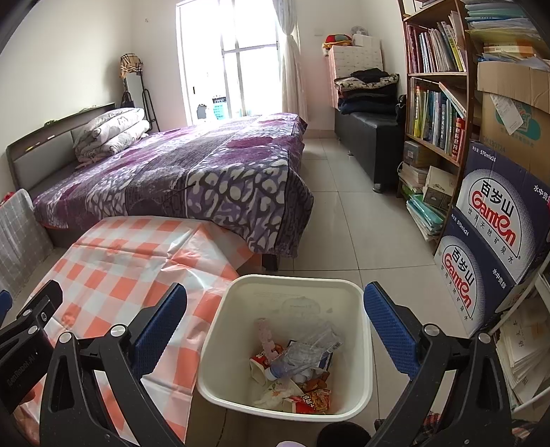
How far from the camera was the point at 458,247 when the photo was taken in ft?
1.664

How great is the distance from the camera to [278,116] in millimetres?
1521

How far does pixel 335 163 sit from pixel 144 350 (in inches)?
67.05

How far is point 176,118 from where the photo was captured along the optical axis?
7.852 ft

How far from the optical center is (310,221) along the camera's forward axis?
972mm

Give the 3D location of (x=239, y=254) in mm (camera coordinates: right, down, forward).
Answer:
(-97, 84, 592)

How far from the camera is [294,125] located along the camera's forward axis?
1160mm

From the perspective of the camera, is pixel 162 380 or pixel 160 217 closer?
pixel 162 380

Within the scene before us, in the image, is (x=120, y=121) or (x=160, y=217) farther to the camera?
(x=120, y=121)

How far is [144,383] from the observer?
0.200 metres

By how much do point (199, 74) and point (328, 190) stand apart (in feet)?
7.794

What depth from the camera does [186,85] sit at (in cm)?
222.4

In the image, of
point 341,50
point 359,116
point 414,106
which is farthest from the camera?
point 341,50

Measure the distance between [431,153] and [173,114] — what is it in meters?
2.801

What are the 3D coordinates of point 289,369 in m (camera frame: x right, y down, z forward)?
(0.029, 0.297, 0.372)

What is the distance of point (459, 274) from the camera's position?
490 mm

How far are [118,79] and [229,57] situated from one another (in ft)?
4.753

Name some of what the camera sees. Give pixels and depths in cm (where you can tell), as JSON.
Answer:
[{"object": "bookshelf", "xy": [439, 100], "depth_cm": 58.6}, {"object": "crushed clear bottle", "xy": [301, 355]}, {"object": "black bench", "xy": [368, 135], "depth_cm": 106.1}, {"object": "white trash bin", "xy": [351, 294], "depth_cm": 33.1}]
